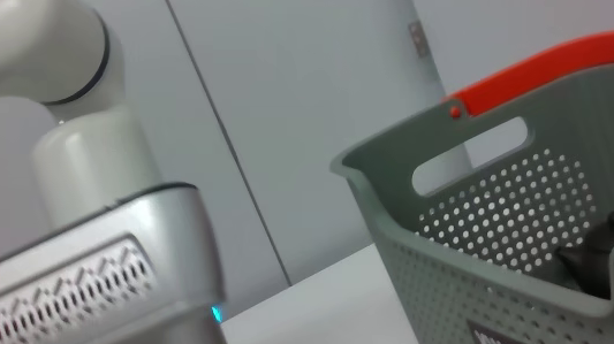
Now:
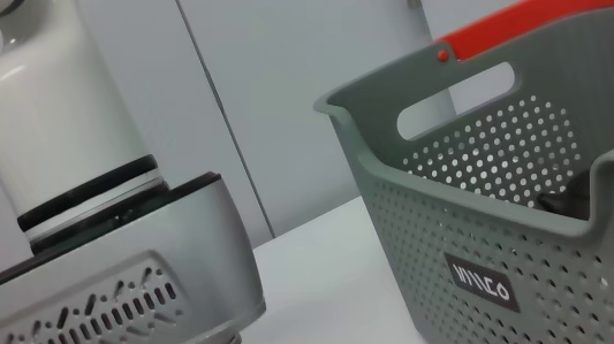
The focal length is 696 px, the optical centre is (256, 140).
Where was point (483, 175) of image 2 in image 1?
[499, 229]
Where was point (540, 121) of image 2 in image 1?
[555, 174]
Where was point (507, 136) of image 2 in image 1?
[522, 189]
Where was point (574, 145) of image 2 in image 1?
[589, 197]
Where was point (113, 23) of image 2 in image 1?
[128, 78]
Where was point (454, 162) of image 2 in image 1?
[470, 217]
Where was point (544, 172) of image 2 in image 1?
[560, 224]
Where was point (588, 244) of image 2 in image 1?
[610, 322]
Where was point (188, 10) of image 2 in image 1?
[201, 64]
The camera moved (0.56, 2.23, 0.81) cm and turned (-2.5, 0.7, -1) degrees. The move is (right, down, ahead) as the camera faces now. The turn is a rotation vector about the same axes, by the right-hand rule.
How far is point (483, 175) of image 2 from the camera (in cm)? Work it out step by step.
Match in image 1: (499, 229)
Lens distortion: small
With the camera's turn undone = (499, 229) rotated by (2.5, -0.7, 1) degrees = (487, 202)
Parallax in y = 202 - 175 = 27 px
Pixels from centre = 202 - 140 = 62 px
Depth = (focal length * move down - pixels from centre * move ahead) / parallax = (696 * 2.23 - 62 * 0.81) / 27 = (1552.08 - 50.22) / 27 = 1501.86 / 27 = 55.6 cm
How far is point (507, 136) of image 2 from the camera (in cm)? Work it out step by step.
Match in image 1: (522, 189)
Lens distortion: small
With the camera's turn undone = (522, 189) rotated by (2.5, -0.7, 1) degrees = (511, 163)
Parallax in y = 163 - 136 = 27 px
Pixels from centre = 163 - 140 = 23 px
Depth = (focal length * move down - pixels from centre * move ahead) / parallax = (696 * 2.23 - 23 * 0.81) / 27 = (1552.08 - 18.63) / 27 = 1533.45 / 27 = 56.8 cm
